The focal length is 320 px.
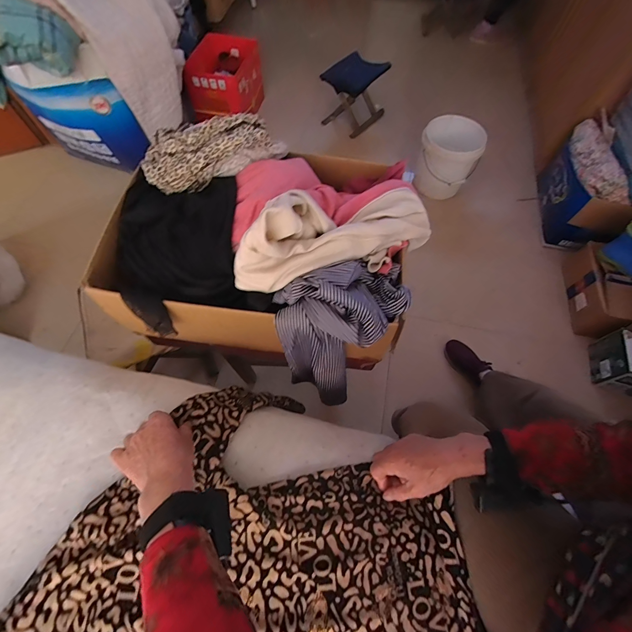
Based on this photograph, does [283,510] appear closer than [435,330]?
Yes

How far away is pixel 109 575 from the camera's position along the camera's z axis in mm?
381

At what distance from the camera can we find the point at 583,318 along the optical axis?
1151 mm

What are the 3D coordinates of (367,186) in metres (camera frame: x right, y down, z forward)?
(0.095, -0.240, 0.595)

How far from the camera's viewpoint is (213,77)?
142.1 cm

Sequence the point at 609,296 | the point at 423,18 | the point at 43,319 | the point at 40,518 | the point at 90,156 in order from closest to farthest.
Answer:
the point at 40,518
the point at 609,296
the point at 43,319
the point at 90,156
the point at 423,18

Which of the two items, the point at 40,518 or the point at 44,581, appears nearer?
the point at 44,581

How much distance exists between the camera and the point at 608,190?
3.674 feet

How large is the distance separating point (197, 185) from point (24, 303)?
1.138 meters

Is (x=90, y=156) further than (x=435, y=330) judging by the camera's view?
Yes

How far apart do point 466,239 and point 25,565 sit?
5.548 feet

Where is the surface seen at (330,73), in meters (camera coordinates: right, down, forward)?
(0.065, -1.102, 1.461)

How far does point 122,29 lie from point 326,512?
1525mm

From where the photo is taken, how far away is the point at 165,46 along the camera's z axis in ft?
3.821

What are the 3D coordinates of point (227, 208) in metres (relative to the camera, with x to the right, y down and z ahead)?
(-0.134, -0.162, 0.483)

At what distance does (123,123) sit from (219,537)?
1.431 meters

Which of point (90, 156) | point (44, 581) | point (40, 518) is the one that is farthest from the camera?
point (90, 156)

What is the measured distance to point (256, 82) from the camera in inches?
61.90

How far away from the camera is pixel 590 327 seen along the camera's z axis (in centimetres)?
113.7

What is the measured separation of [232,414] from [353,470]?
0.640ft

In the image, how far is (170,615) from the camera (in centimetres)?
23.8

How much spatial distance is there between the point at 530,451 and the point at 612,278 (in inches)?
43.82

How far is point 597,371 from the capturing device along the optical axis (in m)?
1.060
